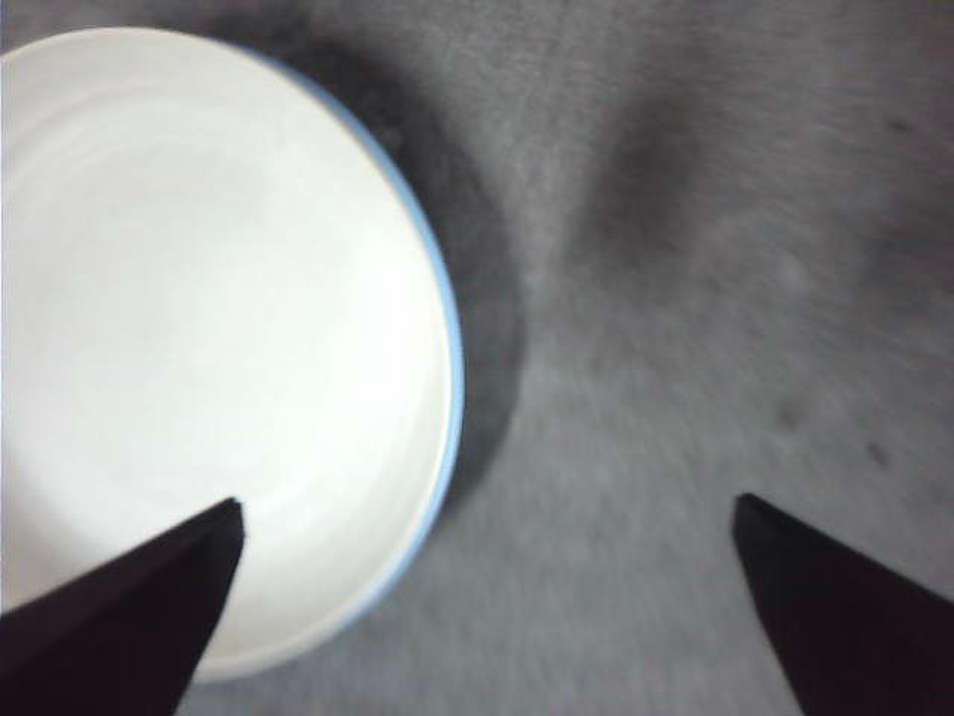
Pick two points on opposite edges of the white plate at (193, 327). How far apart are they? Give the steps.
Real size: about 18.8 cm
Opposite edges: (231, 46), (231, 677)
Size in the image = 677 - 46 = 631 px
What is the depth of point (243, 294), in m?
0.218
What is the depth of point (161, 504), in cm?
23.9
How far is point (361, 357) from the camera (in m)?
0.209
